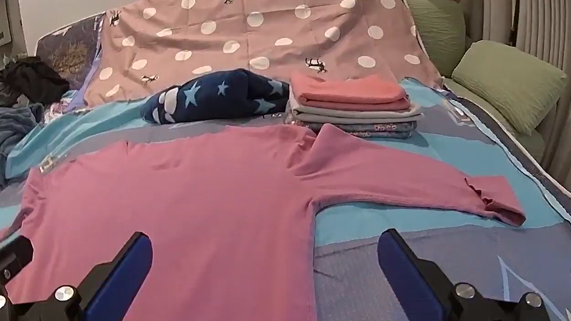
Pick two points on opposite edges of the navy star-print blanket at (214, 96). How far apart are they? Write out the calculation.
True size ~ 9.5 cm
Edge pixels: (212, 72), (216, 119)
Size in the image = sqrt((216 - 212)**2 + (119 - 72)**2) = 47 px
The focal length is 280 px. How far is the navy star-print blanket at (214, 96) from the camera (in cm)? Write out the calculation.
Distance = focal length * true size / size in the image = 280 * 9.5 / 47 = 56.6 cm
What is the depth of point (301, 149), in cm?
39.2
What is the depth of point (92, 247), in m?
0.254
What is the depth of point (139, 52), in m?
1.092
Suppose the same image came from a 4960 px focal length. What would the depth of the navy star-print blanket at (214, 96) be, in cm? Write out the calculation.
Distance = focal length * true size / size in the image = 4960 * 9.5 / 47 = 1002.6 cm
